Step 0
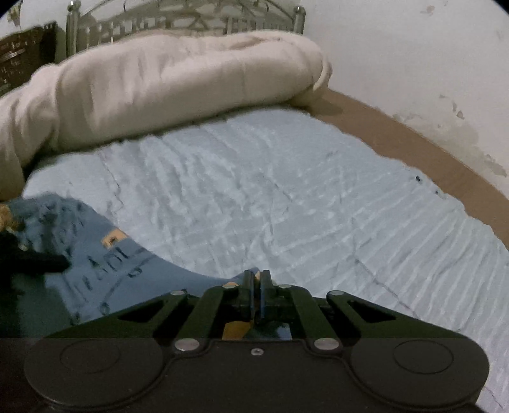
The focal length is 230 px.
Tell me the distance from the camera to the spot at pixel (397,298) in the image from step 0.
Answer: 192 mm.
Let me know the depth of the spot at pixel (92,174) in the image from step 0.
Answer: 287 mm.
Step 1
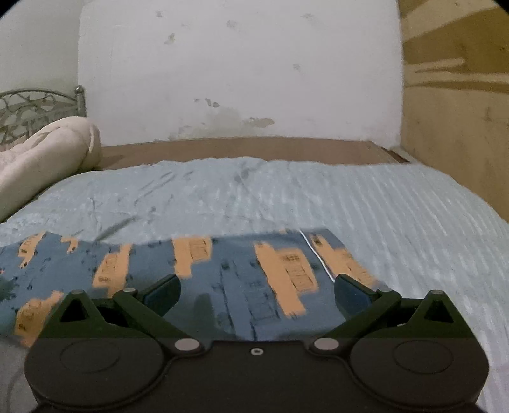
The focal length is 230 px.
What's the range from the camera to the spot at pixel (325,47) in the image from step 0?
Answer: 1218 mm.
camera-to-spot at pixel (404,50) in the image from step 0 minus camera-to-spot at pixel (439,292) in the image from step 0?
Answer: 618 mm.
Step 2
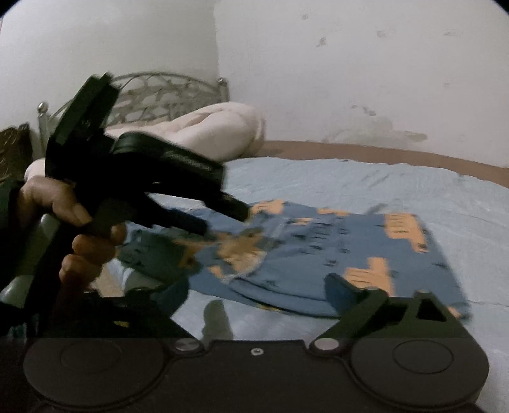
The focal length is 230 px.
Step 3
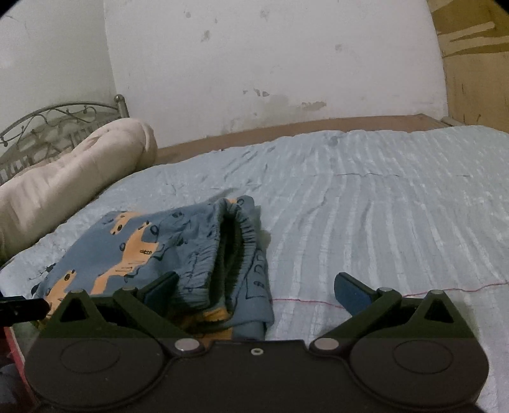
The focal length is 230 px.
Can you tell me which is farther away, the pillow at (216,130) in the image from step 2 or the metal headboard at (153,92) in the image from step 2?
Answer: The metal headboard.
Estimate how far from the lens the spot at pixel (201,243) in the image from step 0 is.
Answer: 217 mm.
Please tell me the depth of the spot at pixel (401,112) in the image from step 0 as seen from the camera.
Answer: 1002 mm.
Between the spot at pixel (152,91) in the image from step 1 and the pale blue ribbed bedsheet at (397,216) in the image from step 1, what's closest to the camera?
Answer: The pale blue ribbed bedsheet at (397,216) in the image from step 1.
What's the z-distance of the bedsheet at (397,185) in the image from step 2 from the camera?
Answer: 426 mm.
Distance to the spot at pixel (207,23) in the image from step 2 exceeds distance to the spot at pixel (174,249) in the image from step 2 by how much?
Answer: 1293 mm.
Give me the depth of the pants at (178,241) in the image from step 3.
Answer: 184 mm.
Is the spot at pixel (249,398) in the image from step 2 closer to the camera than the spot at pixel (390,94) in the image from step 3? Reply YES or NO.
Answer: YES.
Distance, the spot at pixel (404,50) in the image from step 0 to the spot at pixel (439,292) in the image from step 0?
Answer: 1267 mm.
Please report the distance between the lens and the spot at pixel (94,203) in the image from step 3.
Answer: 550 mm.
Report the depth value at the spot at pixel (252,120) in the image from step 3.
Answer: 1389 mm.
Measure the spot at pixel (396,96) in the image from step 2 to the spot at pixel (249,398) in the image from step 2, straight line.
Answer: 1486 mm.
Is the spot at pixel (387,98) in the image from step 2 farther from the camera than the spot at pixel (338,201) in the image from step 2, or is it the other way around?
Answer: The spot at pixel (387,98) in the image from step 2.
